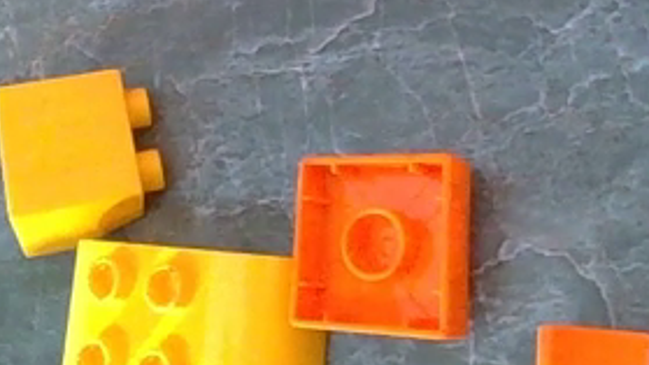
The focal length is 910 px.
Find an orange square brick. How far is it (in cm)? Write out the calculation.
Location: (380, 219)
Edge pixels: (381, 156), (381, 333)
Size in the image = 333 − 156 = 177 px
True size ≈ 3.2 cm
Depth = focal length × true size / size in the image = 910 × 3.2 / 177 = 16.5 cm
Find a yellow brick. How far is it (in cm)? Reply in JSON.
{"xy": [177, 331], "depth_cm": 17.6}
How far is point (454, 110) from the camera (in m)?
0.18
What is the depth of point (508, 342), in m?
0.16
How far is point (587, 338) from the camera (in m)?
0.14
